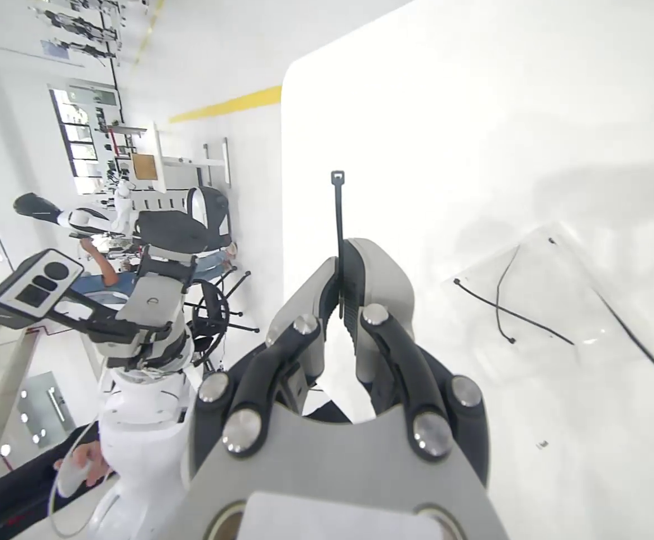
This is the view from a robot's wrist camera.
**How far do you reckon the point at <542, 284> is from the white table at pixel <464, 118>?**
15.8 centimeters

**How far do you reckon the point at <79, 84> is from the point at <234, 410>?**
698.2 centimeters

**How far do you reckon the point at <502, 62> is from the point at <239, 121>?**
245.3 centimeters

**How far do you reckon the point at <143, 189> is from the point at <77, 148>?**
308.6 centimeters

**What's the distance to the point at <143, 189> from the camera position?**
284.8 centimeters

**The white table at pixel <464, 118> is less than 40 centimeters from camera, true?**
yep

